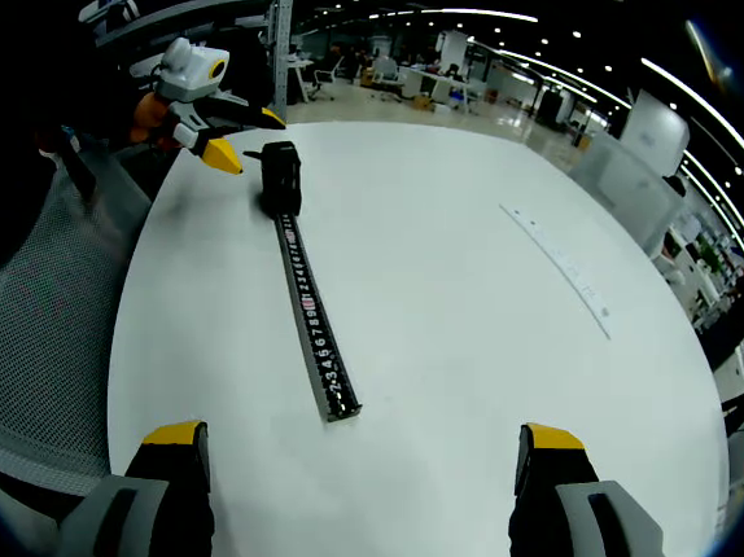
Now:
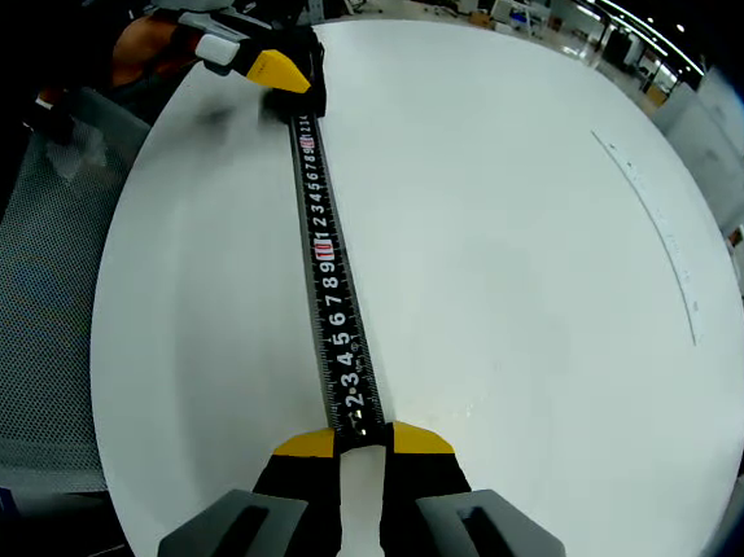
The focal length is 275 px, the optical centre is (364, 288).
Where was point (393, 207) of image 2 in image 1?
[355, 280]
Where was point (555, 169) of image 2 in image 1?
[467, 243]
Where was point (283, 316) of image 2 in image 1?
[290, 347]
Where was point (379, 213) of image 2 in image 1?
[346, 283]
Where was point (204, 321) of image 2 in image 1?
[230, 353]
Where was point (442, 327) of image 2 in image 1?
[393, 348]
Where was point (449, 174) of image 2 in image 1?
[390, 256]
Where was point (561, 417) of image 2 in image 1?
[490, 400]
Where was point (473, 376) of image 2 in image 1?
[418, 376]
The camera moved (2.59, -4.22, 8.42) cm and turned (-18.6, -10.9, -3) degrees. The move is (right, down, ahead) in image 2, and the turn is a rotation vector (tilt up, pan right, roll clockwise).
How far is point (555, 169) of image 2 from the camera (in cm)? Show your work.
Same point in image 1: (467, 243)
Lens distortion: too large to triangulate
Depth: about 18.6 cm
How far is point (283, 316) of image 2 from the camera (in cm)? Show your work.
Same point in image 1: (290, 347)
Lens distortion: small
Corrected for the turn = (290, 347) rotated by (18.6, 10.9, 3) degrees = (344, 254)
Disparity in y = 254 - 316 = -62 px
Pixels from centre = 254 - 288 = -34 px
Depth = (focal length * move down - pixels from centre * move ahead) / disparity = (275 * (-4.22) - (-34) * 8.42) / (-62) = (-1160.5 - (-286.28)) / (-62) = -874.22 / (-62) = 14.1 cm
